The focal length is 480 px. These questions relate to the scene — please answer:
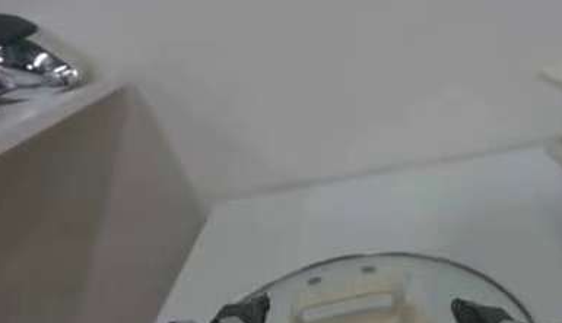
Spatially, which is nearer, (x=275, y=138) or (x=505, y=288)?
(x=505, y=288)

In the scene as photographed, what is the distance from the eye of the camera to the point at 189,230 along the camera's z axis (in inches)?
29.84

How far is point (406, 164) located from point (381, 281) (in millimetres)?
358

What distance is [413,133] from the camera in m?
0.665

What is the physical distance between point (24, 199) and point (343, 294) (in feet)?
1.971

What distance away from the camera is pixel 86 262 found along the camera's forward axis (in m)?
0.797

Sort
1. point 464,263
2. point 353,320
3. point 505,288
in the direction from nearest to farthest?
point 353,320, point 505,288, point 464,263

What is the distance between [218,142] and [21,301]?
0.446 meters

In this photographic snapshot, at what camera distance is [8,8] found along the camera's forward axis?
0.670m

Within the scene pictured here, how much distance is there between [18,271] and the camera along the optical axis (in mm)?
816

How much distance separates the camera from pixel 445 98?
643 mm

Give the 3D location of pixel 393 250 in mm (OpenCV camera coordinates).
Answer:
(118, 93, 489)

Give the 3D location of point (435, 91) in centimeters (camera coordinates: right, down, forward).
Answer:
(21.2, -9.6, 64.1)

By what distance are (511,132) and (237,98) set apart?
388 mm

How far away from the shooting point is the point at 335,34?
24.87 inches

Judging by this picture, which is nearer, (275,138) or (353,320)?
(353,320)

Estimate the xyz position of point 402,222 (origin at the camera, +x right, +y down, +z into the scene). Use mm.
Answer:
(139, 70, 535)

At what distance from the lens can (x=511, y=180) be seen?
1.845 ft

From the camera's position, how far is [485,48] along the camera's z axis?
615mm

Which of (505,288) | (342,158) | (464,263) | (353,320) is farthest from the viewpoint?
(342,158)

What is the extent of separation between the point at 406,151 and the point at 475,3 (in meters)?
0.214

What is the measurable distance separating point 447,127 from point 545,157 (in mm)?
136

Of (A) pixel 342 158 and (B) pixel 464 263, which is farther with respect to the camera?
(A) pixel 342 158
